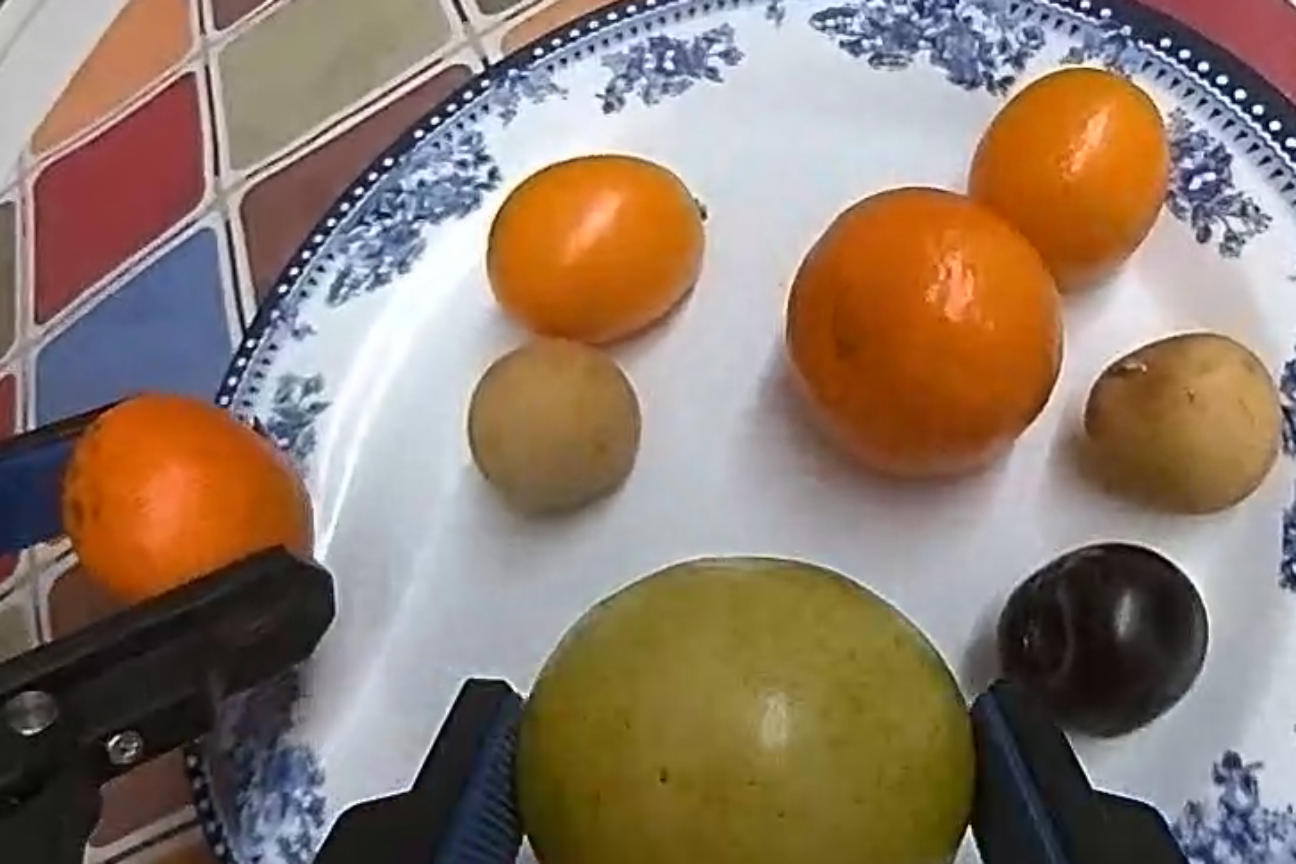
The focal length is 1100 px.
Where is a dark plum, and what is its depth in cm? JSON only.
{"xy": [1100, 631], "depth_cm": 12.6}
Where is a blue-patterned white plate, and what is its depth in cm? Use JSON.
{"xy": [446, 180], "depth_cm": 21.4}
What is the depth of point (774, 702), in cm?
9.8
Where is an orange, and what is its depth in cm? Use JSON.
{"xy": [184, 494], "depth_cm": 13.4}
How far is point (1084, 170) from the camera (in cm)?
15.3
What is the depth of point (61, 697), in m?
0.11
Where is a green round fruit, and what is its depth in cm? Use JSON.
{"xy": [747, 768], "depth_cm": 9.6}
